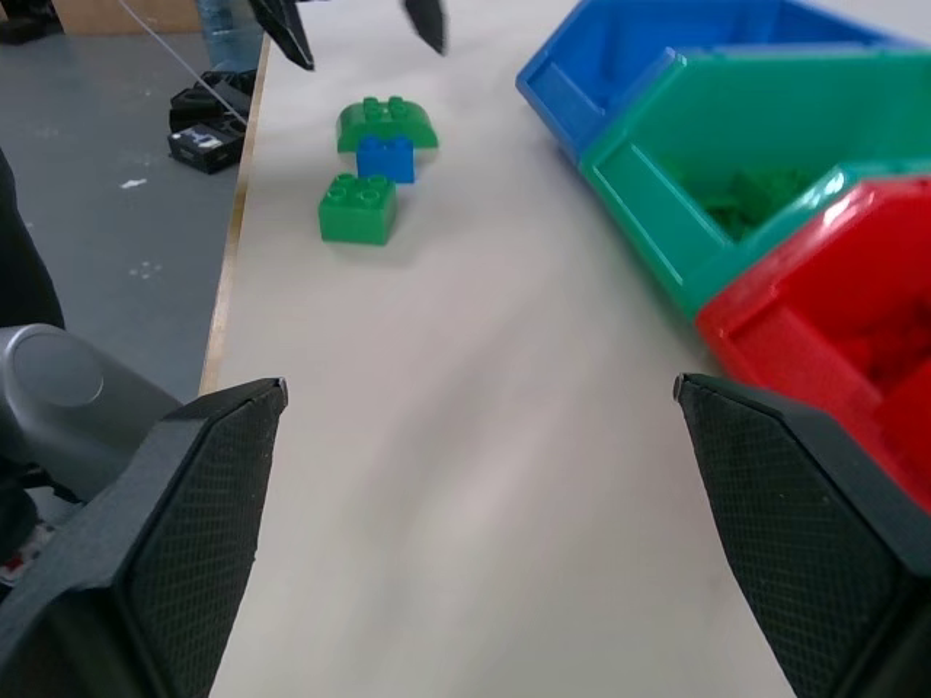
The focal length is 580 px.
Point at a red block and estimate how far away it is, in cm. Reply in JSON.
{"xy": [838, 291], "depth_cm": 19.2}
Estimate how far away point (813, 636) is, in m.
0.066
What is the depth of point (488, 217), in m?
0.305
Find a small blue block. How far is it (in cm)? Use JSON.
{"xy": [389, 159], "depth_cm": 31.6}
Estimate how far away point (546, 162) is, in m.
0.349
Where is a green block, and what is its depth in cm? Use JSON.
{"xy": [357, 207], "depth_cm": 27.3}
